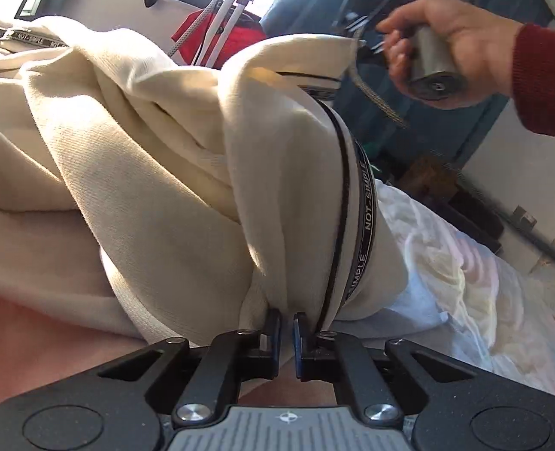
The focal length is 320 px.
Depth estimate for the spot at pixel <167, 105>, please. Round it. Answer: Its depth is about 12 cm.
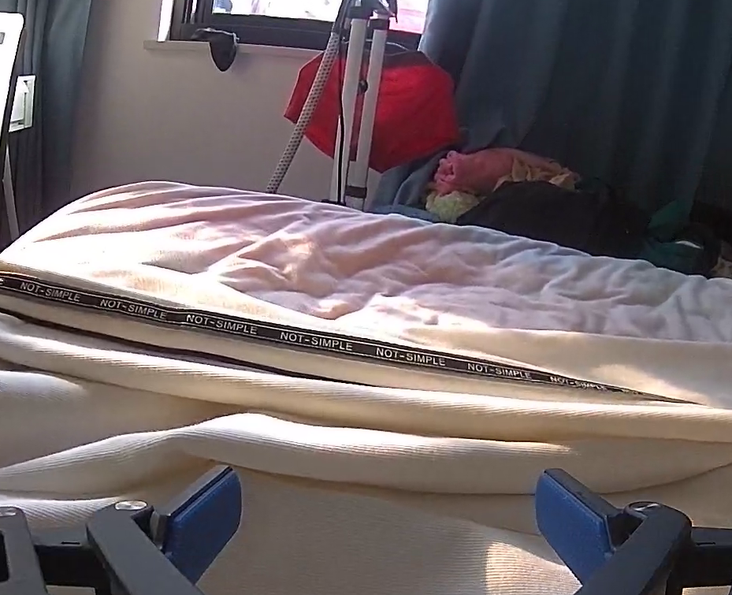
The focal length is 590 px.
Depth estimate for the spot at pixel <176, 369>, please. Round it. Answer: Its depth is about 29 cm.
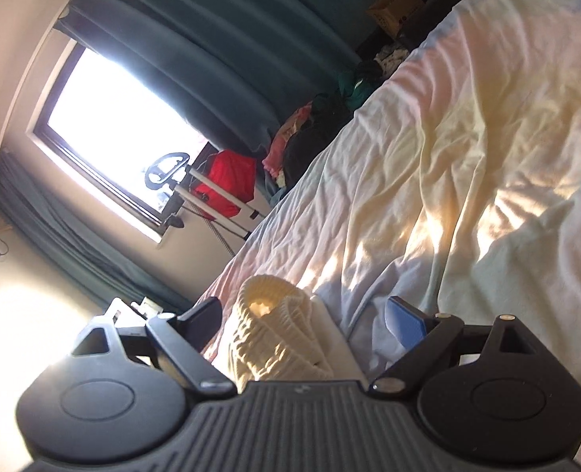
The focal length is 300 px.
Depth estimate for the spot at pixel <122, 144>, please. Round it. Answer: Its depth is about 180 cm.
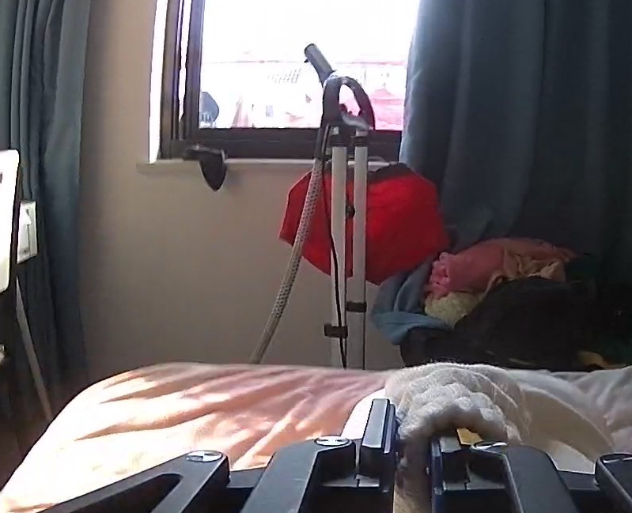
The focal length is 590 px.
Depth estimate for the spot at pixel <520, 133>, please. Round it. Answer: Its depth is about 168 cm.
